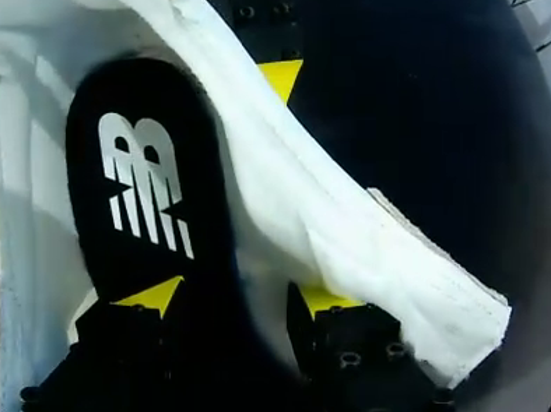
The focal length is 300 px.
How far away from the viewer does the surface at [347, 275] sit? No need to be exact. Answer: 9 centimetres
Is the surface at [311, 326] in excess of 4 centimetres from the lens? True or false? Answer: True
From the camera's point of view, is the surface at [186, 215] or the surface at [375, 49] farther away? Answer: The surface at [375, 49]
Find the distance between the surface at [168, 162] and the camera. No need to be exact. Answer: 10 centimetres
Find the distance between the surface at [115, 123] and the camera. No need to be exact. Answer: 9 centimetres
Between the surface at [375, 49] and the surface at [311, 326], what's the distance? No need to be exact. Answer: 15 centimetres
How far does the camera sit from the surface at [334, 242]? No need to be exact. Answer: 8 centimetres
